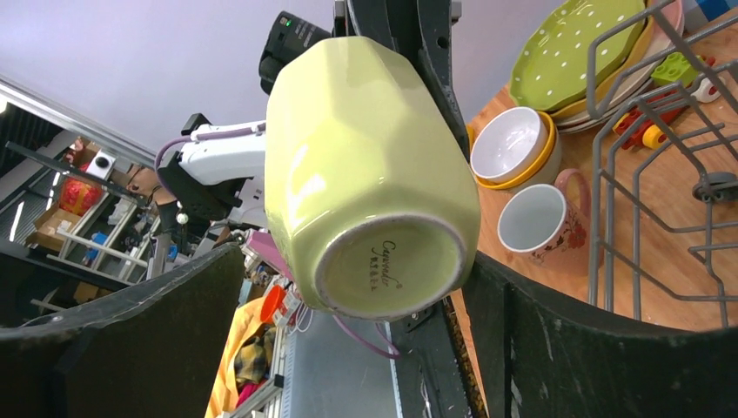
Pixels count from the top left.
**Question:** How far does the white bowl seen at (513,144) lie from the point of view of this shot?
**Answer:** around 49.8 cm

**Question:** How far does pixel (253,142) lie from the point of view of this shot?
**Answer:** around 41.7 cm

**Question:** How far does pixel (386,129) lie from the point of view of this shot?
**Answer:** around 11.4 cm

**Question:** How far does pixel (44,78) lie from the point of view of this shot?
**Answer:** around 72.0 cm

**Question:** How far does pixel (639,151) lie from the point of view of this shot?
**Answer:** around 43.9 cm

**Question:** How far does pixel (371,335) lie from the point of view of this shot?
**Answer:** around 70.4 cm

